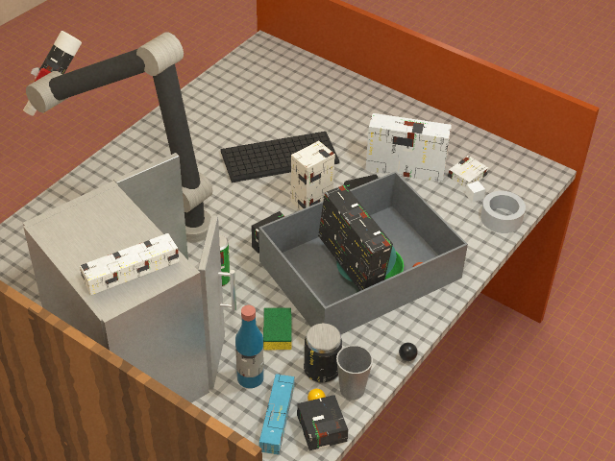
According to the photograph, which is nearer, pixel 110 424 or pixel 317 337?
pixel 110 424

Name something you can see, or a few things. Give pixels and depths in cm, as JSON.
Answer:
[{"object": "keyboard", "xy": [269, 156], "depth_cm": 293.8}]

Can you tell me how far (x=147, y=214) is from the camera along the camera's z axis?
2413 millimetres

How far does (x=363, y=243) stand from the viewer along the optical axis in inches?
95.72

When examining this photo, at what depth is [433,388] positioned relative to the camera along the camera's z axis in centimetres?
320.0

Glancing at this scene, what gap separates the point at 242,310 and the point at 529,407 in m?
1.24

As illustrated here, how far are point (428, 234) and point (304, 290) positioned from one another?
40.3 cm

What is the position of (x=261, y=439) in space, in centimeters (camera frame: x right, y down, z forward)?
(-9.6, 43.8, 226.7)

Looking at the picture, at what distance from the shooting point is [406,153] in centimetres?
285.1

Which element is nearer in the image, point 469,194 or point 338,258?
point 338,258

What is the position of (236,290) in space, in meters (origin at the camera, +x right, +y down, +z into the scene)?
(-0.171, 0.145, 2.611)

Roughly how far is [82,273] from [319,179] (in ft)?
2.76

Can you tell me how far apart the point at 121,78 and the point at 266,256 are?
54.8cm

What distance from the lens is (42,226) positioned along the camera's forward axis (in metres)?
2.20

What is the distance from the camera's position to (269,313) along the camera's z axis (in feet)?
8.25

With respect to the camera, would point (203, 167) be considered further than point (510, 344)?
No

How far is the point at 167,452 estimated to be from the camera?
2.07m

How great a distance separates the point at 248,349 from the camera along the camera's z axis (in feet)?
7.57
